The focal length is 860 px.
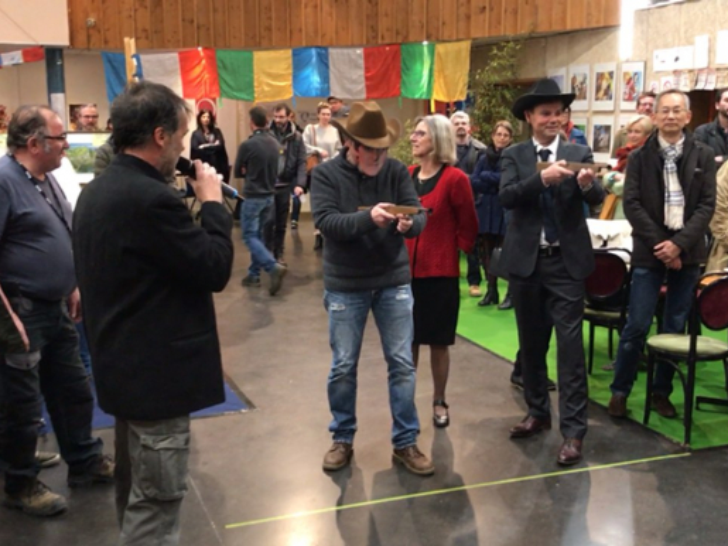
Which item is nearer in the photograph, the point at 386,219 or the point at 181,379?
the point at 181,379

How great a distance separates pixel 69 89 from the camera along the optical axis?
523 inches

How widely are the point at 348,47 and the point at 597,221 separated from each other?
6.95 metres

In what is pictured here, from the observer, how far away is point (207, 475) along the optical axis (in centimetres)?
396

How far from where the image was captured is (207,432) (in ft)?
14.8

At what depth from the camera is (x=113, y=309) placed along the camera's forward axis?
2448mm

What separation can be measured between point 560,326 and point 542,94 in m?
1.10

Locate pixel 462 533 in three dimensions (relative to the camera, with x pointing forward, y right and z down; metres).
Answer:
(3.36, 0.39, 1.02)

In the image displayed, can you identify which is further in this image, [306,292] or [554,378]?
[306,292]

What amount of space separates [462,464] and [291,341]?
258 centimetres

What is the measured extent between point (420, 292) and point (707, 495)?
1.65m

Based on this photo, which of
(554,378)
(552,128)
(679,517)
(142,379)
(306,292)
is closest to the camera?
(142,379)

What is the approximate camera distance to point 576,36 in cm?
1053

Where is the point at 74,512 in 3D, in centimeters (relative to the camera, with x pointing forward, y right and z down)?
(360, -121, 100)

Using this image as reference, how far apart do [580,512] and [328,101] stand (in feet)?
26.0

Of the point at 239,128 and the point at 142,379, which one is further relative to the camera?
the point at 239,128

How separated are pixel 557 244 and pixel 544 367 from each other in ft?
2.28

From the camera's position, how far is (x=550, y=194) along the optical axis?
4079 mm

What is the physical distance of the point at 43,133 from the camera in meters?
3.50

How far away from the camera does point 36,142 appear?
3494 millimetres

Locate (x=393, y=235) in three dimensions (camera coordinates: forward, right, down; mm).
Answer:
(3802, 132, -166)

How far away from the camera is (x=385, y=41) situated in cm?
1184

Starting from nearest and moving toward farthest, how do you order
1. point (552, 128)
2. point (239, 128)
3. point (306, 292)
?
point (552, 128), point (306, 292), point (239, 128)
